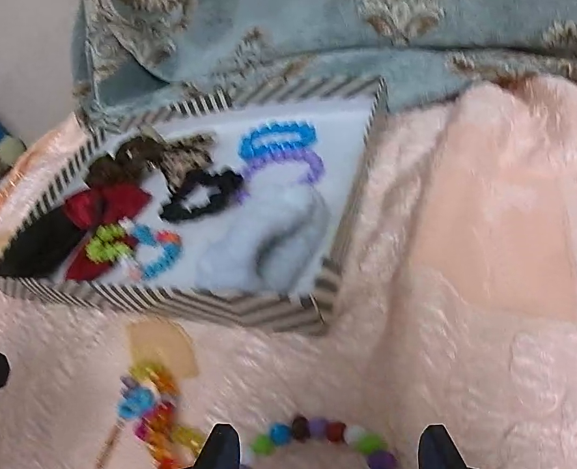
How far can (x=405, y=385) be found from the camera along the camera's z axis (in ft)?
0.502

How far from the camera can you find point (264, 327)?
206 mm

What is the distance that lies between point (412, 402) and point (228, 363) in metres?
0.098

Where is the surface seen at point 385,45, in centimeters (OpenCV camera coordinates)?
(9.2, -19.9, 37.5)

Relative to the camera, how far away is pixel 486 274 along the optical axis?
7.55 inches

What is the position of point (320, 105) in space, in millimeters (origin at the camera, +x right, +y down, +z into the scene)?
(26, -117, 347)

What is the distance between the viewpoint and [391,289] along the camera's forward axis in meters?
0.199

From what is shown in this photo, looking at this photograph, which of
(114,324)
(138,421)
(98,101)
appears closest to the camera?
(138,421)

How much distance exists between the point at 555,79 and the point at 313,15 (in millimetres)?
245

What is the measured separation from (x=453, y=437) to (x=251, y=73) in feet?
1.321

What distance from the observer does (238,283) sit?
0.638ft

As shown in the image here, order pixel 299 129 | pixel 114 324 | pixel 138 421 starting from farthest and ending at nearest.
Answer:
pixel 299 129
pixel 114 324
pixel 138 421

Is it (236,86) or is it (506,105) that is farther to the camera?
(236,86)

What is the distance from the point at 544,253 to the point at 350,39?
0.297 metres

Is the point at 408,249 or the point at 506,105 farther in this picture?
the point at 506,105

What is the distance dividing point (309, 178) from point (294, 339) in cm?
12.8

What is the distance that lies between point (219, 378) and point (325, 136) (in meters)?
0.211

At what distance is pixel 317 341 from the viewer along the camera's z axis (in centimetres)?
19.4

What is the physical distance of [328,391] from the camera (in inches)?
6.77

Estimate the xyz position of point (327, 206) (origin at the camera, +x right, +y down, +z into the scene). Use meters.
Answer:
(0.023, -0.017, 0.246)

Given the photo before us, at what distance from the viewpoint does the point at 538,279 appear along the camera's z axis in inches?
7.09

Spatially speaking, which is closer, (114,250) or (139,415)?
(139,415)

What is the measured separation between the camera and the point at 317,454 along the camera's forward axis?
149mm
